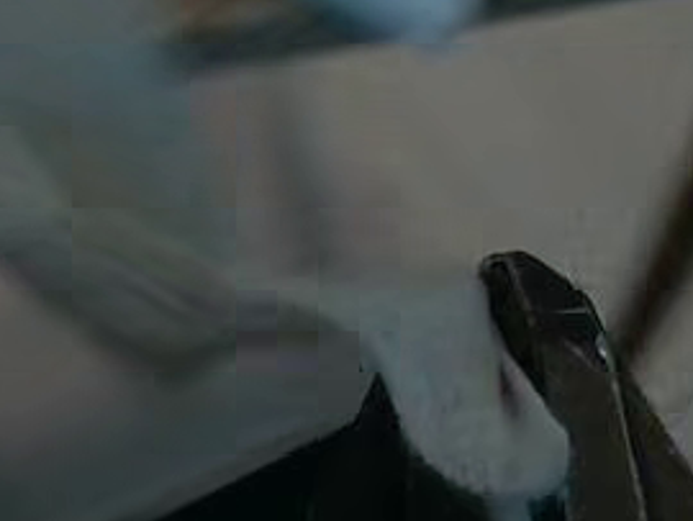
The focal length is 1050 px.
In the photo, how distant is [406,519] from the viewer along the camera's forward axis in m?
0.070

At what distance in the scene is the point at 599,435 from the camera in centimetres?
7.7

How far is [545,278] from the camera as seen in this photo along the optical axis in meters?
0.099

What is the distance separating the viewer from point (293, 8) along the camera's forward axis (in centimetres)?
13.1

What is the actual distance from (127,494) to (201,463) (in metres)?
0.060

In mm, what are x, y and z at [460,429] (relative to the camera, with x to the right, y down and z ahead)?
(8, 12, 75)

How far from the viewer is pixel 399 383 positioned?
3.04 inches

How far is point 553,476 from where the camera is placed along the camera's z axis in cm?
7.4

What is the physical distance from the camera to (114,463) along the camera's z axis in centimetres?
85.1

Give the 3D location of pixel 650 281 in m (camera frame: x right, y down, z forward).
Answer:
(0.212, 0.014, 0.719)

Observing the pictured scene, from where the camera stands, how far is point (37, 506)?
836 millimetres

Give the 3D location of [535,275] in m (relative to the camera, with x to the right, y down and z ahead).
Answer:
(0.018, 0.001, 0.100)

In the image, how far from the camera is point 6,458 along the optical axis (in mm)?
846
